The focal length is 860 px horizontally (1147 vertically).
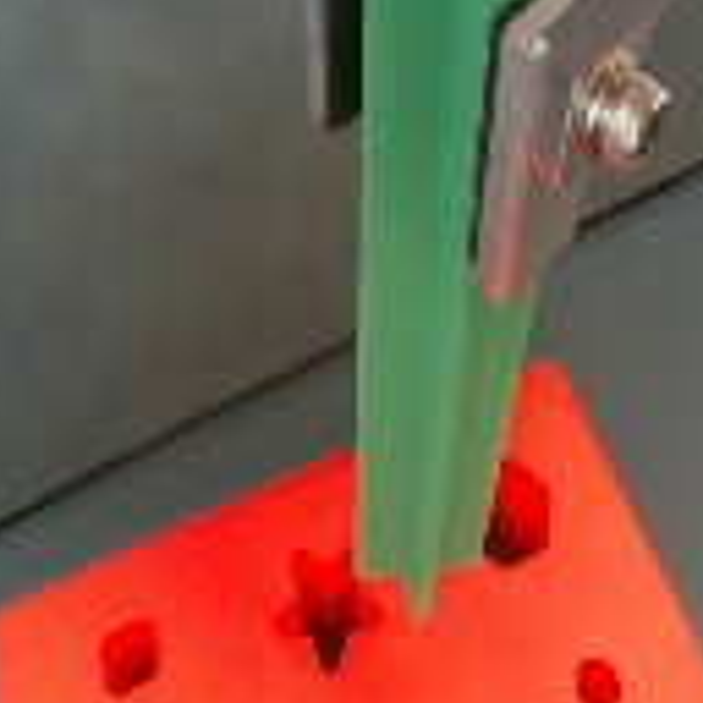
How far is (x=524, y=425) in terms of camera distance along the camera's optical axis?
0.34m

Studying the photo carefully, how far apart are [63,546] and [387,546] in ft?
0.69

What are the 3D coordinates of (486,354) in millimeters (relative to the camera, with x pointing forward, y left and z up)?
(171, -27, 0)

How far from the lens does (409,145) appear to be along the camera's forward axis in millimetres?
148

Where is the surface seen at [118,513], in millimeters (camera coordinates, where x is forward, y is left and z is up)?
(381, 102, -53)

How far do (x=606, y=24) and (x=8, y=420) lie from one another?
1.052 ft

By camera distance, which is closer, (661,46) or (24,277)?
(24,277)

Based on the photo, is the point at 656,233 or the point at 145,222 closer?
the point at 145,222

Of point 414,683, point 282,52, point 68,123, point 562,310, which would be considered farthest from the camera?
point 562,310

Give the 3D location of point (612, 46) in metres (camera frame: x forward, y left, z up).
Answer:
(0.110, -0.034, 0.030)

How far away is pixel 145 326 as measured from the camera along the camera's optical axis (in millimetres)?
384

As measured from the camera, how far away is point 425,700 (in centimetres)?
28.8

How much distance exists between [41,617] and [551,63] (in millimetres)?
257

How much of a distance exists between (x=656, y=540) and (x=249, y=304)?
7.74 inches

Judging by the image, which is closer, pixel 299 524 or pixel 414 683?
pixel 414 683

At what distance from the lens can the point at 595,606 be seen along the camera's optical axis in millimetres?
302

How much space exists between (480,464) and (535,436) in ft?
0.49

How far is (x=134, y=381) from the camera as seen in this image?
0.39 m

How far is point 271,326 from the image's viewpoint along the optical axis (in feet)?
1.32

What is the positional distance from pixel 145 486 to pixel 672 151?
0.30m

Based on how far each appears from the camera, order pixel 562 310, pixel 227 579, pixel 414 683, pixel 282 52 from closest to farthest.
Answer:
pixel 414 683
pixel 227 579
pixel 282 52
pixel 562 310

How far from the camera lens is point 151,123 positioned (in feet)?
1.23

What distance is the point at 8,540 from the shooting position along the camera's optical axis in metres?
0.38
